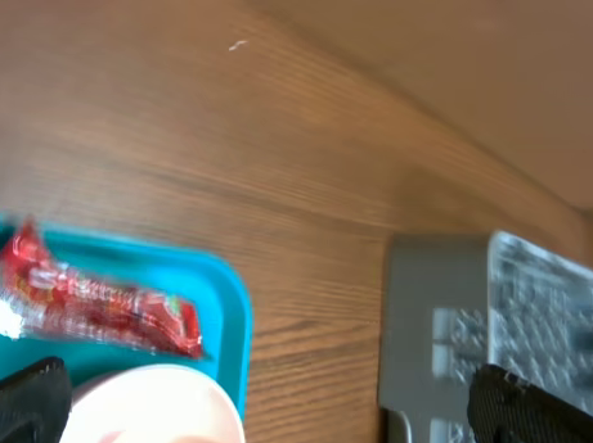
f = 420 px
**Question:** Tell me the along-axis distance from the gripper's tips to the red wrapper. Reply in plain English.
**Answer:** Roughly 97 millimeters ahead of the tips.

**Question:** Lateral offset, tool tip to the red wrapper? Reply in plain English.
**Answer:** For the red wrapper: 117 millimeters to the left.

